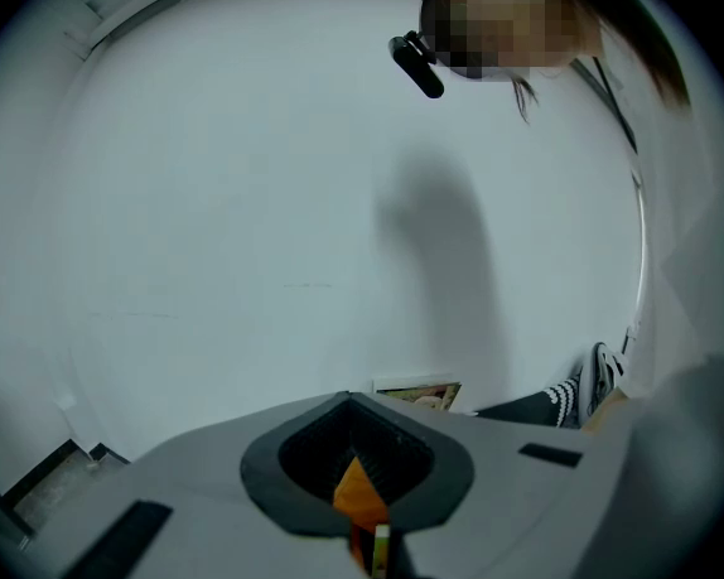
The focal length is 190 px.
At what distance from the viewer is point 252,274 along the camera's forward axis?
0.356 meters

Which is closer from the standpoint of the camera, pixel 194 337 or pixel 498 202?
pixel 194 337

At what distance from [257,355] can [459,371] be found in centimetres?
50.2

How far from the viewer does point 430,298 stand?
41.5cm

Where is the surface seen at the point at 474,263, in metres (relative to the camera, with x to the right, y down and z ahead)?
(0.269, -0.064, 0.421)

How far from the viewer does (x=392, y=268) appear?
0.395m

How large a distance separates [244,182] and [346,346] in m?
0.416

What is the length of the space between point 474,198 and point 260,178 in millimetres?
484

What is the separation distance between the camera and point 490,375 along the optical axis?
0.473 m

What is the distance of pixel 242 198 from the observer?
1.095 ft

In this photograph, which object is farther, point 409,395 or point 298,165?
point 409,395

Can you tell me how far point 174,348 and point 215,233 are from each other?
312 mm

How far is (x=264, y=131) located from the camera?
0.321 meters

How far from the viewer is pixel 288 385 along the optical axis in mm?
393

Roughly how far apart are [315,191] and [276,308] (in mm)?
254

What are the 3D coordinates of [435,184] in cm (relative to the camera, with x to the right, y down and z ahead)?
(16.6, -23.4, 38.7)

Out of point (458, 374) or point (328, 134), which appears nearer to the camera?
point (328, 134)

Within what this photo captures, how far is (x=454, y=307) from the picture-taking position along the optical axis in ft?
1.398

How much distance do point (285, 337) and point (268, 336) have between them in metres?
0.040

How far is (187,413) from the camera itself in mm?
361

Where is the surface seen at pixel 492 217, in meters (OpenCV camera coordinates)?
(0.326, -0.180, 0.415)
